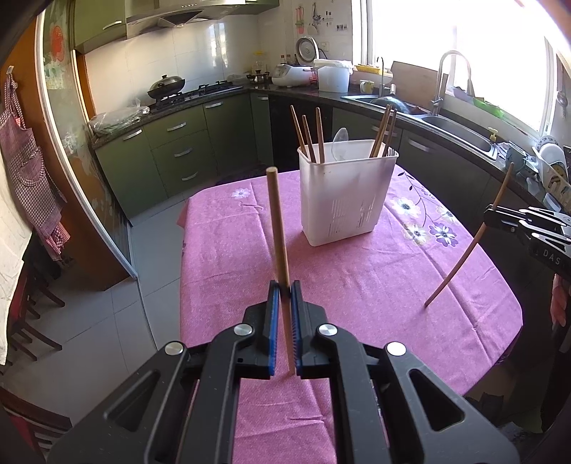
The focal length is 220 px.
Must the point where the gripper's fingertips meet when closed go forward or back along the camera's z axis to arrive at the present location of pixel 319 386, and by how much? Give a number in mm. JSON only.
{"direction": "forward", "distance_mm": 81}

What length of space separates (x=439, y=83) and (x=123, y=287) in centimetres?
221.4

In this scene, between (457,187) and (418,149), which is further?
(418,149)

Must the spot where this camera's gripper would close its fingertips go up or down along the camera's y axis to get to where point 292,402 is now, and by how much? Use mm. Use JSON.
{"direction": "down", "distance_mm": 161}

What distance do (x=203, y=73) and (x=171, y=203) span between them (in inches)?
50.20

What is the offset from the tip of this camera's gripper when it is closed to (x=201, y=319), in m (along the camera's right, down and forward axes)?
(-0.117, 0.088, 0.151)

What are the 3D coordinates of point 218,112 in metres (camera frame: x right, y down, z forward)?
(-0.499, -0.935, 1.453)

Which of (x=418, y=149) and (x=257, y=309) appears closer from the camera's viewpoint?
(x=257, y=309)

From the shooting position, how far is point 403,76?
95.2cm

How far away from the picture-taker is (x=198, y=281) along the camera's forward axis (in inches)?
12.91

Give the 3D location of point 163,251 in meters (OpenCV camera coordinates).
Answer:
(-0.816, 0.120, 1.336)

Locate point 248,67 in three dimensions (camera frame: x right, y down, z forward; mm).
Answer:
(-358, -1708, 1759)

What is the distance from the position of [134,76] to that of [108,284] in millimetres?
1709

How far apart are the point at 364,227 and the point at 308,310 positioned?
30.9 cm

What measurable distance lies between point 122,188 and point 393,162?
5.716 ft

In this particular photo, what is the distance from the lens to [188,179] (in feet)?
5.45

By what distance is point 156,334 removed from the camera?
924 mm

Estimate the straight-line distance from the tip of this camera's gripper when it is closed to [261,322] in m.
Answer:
0.04

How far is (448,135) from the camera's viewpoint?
0.60 meters

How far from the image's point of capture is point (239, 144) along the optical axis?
1.75 meters

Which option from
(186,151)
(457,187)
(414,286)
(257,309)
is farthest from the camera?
(186,151)

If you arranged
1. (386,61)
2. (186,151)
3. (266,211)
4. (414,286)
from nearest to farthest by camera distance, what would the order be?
(414,286), (266,211), (386,61), (186,151)

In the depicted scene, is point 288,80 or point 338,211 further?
point 288,80

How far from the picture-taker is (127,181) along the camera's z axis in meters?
1.32

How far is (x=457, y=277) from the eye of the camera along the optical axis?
29.6 cm

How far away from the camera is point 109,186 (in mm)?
1247

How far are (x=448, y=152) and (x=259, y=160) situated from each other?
162.8 centimetres
